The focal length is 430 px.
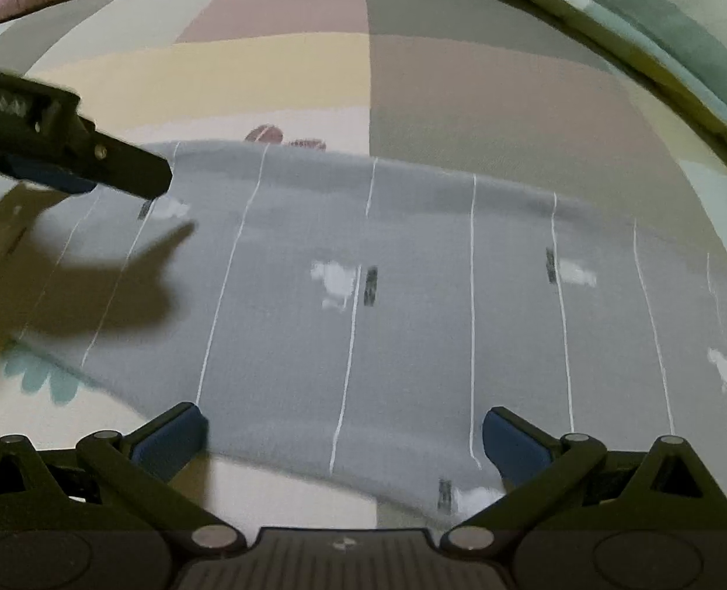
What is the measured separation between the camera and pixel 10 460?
0.06 metres

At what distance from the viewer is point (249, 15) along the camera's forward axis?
0.34 meters

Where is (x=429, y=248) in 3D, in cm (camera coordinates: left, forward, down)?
(-2.8, 18.3, -1.9)

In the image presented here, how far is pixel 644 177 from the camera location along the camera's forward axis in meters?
0.24

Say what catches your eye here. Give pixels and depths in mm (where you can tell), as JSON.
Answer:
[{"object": "grey garment", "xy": [417, 283], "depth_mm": 172}, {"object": "green-checked pillow", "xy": [681, 25]}]

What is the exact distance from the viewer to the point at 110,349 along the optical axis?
0.485ft

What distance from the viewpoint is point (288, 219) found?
19.0 centimetres

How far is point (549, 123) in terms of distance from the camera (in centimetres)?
25.8

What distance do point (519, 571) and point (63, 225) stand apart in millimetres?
233

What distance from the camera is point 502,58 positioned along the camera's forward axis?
0.31 metres

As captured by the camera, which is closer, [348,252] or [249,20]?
[348,252]

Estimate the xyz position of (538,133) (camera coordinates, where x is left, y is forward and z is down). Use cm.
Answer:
(-11.1, 24.8, -10.3)

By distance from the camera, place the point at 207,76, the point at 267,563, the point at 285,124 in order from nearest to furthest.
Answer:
the point at 267,563 → the point at 285,124 → the point at 207,76

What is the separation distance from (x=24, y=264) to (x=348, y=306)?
0.536ft

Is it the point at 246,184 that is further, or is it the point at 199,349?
the point at 246,184

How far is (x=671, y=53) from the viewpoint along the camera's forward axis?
11.24 inches

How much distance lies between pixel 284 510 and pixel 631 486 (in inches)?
3.85

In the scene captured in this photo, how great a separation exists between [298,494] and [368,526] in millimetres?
24
